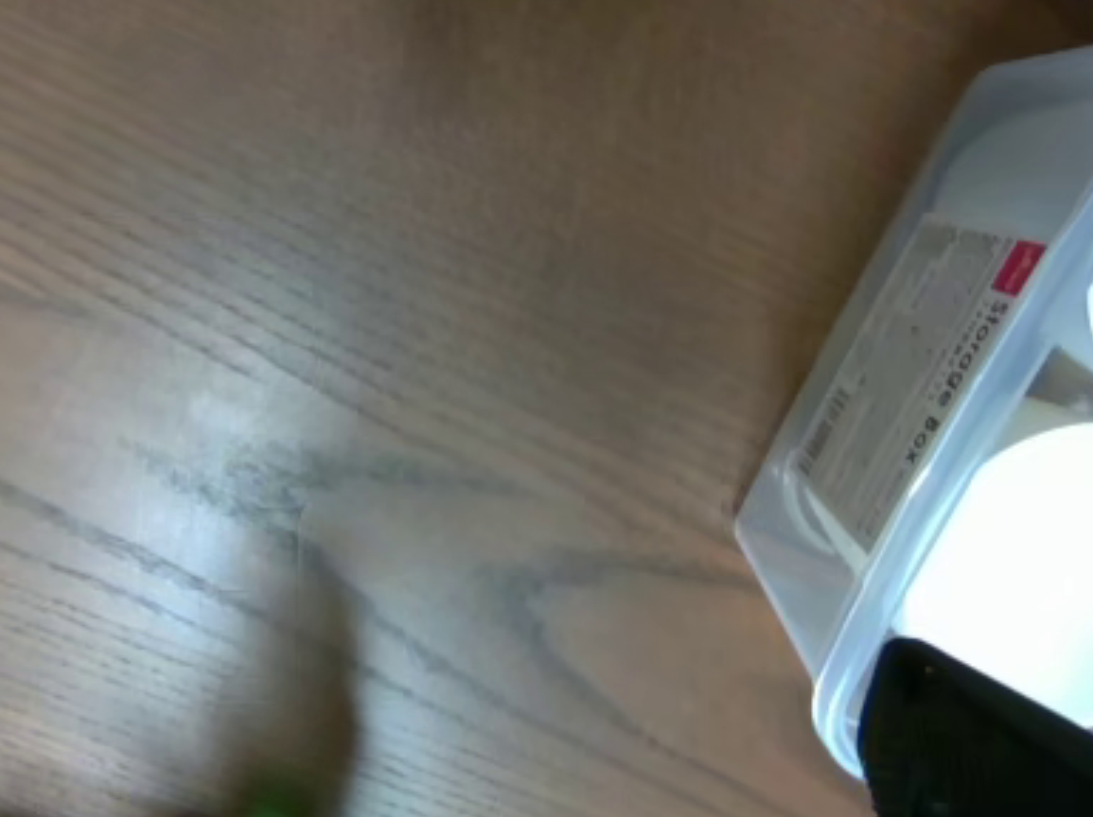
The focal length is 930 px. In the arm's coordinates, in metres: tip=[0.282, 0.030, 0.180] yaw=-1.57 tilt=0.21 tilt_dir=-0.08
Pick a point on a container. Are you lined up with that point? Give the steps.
Container: at (1074, 120)
Going straight down, the gripper lands at: (396, 316)
Gap right in the image ≈ 0.151 m
Gap up in the image ≈ 0.059 m
Image right, in the arm's axes = (cos(yaw), sin(yaw)) = (cos(-1.57), sin(-1.57)) = (0.001, -1.000)
Image up, in the arm's axes = (-sin(yaw), cos(yaw)) = (1.000, 0.001)
Move = gap right · image right + gap up · image up = 0.151 · (0.001, -1.000) + 0.059 · (1.000, 0.001) = (0.059, -0.151) m
Goal = tip + move = (0.282, 0.030) + (0.059, -0.151) = (0.341, -0.121) m
Distance to move = √(0.059² + (-0.151)²) = 0.162 m
Lined up (within 0.02 m)? 0.162 ≥ 0.02, so no
